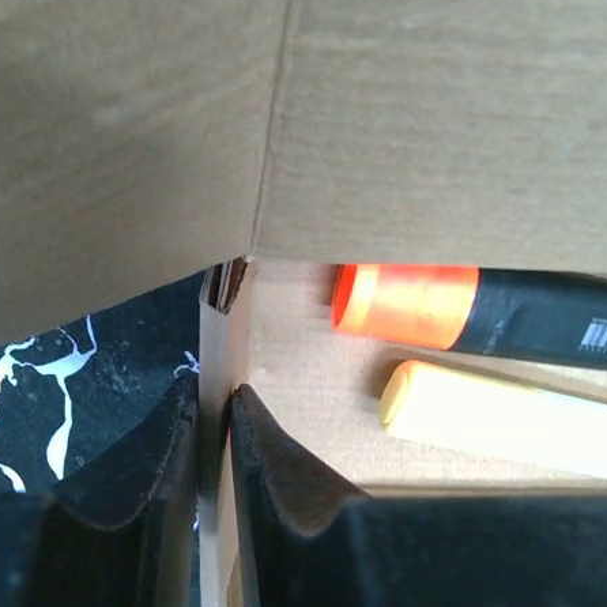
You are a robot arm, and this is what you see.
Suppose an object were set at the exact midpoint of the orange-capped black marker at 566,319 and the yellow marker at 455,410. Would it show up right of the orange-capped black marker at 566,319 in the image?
No.
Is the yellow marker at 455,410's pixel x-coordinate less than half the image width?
No.
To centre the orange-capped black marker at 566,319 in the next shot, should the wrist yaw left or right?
Right.
